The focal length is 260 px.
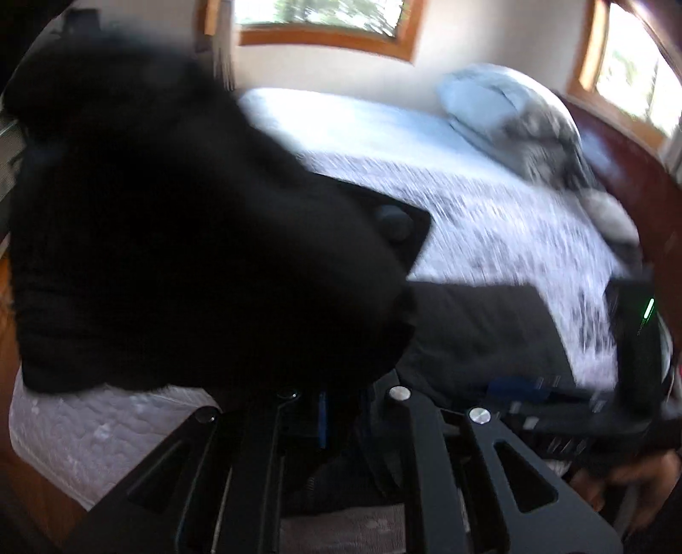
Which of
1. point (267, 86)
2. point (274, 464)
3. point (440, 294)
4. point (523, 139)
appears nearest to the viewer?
point (274, 464)

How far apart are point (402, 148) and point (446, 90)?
86.5cm

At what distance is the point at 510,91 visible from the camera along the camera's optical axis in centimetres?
79.7

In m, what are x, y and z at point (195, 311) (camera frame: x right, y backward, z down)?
(-0.039, -0.061, 0.008)

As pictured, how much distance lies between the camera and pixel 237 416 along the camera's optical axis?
0.067 meters

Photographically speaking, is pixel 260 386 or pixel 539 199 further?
pixel 539 199

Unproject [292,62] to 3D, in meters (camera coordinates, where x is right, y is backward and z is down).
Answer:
(-0.366, -1.392, -1.604)

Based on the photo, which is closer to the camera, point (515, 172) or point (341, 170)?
point (341, 170)

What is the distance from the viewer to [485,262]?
41.4cm

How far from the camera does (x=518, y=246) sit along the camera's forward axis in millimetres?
475

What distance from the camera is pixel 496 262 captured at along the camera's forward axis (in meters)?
0.420

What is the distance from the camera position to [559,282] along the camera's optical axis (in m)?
0.415

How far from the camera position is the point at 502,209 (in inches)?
23.23

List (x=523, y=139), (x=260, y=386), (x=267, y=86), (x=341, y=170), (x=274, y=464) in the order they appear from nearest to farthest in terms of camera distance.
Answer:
(x=274, y=464), (x=260, y=386), (x=341, y=170), (x=523, y=139), (x=267, y=86)

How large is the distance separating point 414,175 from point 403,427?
0.680m

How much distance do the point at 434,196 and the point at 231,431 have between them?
0.604m

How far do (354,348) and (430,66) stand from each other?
7.353ft

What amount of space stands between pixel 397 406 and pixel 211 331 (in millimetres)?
57

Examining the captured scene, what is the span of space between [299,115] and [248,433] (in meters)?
1.139

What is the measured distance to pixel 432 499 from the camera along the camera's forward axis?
0.037 m

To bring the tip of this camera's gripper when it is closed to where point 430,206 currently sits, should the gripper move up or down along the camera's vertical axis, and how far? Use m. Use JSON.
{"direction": "up", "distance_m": 0.197}

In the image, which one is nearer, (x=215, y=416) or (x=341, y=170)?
(x=215, y=416)

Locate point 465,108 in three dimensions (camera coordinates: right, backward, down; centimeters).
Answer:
(62.0, -100.2, -87.7)

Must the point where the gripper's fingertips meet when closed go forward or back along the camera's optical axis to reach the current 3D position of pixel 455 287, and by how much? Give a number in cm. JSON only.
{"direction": "forward", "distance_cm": 10.2}

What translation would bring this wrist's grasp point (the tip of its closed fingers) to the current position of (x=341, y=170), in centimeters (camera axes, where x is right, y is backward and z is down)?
(-0.2, -46.4, -30.3)

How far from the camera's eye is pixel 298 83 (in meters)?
1.516

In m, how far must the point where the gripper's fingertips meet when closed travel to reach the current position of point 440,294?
0.130
